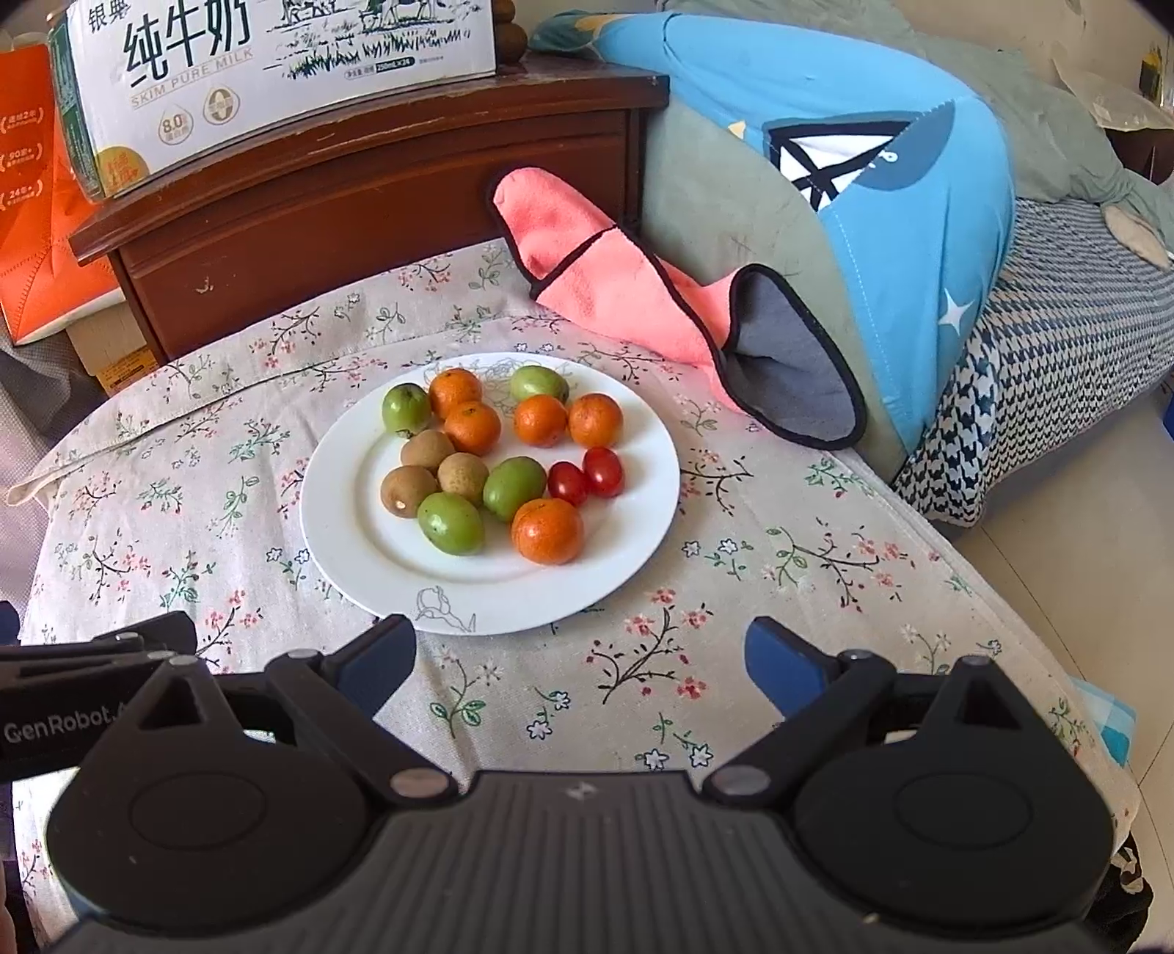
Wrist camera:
Does the green fruit at (450, 521) surpass 6 cm in width? No
How much is the width of the small orange at (470, 425)? A rough figure will do. Use a full sentence. The estimated width of the small orange at (470, 425) is 3 cm.
Along the viewing direction, how far away is the floral cloth at (169, 498)? A rough figure will do. Use a full sentence. The floral cloth at (169, 498) is at a depth of 29 cm.
What distance is the small orange at (470, 425) from the camera at? A rough figure will do. Use a full sentence. The range from the camera to the small orange at (470, 425) is 29 cm.
Length of the straight line joining the small orange at (470, 425) and the white plate at (373, 555)? A rough figure will do. Use a full sentence. The distance separating the small orange at (470, 425) and the white plate at (373, 555) is roughly 9 cm.
